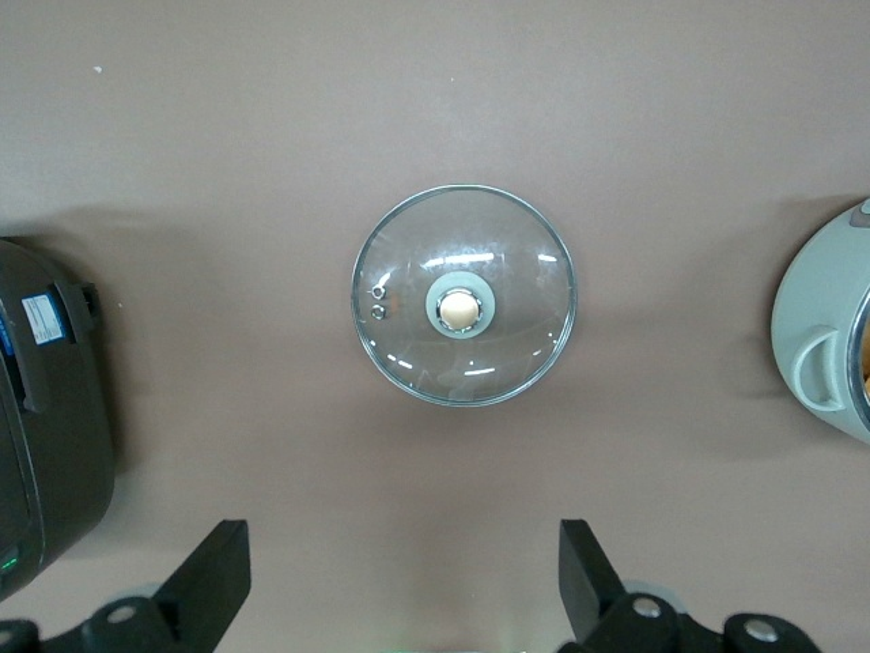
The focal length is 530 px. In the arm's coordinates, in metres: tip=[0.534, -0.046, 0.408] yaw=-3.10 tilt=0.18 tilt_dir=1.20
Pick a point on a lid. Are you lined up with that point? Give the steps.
Lid: pixel (464, 293)
Spot straight below the gripper: (456, 300)
Gap right in the picture ≈ 0.007 m
Gap up in the picture ≈ 0.007 m
Picture right, in the arm's axes = (cos(yaw), sin(yaw)) = (cos(-3.10), sin(-3.10)) = (-0.999, -0.042)
Picture up, in the arm's axes = (-sin(yaw), cos(yaw)) = (0.042, -0.999)
Move = gap right × picture right + gap up × picture up = 0.007 × (-0.999, -0.042) + 0.007 × (0.042, -0.999) = (-0.007, -0.007) m
New position = tip + move = (0.534, -0.046) + (-0.007, -0.007) = (0.527, -0.053) m
Distance to move = √((-0.007)² + (-0.007)²) = 0.010 m
Lined up (within 0.02 m)? 0.010 < 0.02, so yes
